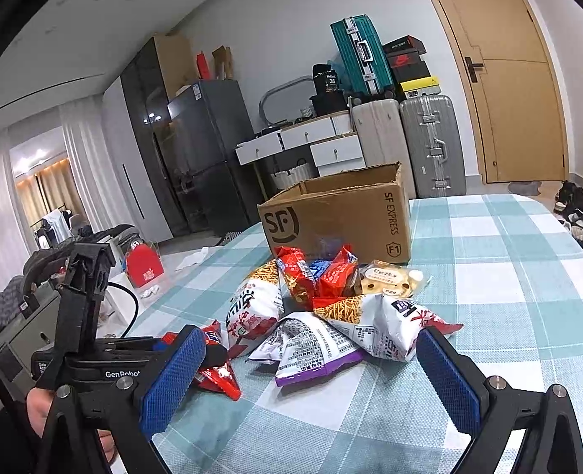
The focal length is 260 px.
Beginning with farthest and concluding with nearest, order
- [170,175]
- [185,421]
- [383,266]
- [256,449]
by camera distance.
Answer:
[170,175]
[383,266]
[185,421]
[256,449]

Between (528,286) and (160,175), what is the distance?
3359 mm

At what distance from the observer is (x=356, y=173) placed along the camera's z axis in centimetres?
45.7

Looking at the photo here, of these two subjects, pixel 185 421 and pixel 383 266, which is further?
pixel 383 266

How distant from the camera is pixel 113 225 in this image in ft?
10.09

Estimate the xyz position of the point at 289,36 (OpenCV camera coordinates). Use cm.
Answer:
(-6.1, -192.4, 190.4)

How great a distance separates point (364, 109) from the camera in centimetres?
156.6

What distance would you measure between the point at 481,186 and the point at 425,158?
0.77 metres

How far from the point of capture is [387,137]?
62.34 inches

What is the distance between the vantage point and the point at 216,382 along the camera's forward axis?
7.87 inches

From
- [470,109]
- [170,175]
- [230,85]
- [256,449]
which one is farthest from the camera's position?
[170,175]

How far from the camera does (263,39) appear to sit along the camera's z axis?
6.592 feet

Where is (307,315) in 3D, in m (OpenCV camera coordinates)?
(0.013, 0.065, 0.206)

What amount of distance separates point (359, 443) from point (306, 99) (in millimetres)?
2459

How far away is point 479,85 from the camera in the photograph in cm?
141.1

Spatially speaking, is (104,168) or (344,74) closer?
(344,74)

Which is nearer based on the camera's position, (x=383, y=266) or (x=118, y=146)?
(x=383, y=266)

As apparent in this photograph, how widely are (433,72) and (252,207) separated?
81.17 inches

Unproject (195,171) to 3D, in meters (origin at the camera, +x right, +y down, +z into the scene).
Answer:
(-1.003, -0.692, 2.495)

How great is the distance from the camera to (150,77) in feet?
7.39

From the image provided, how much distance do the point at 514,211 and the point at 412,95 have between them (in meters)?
1.54

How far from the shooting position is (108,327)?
638 millimetres

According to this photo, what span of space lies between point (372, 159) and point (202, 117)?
1590 millimetres
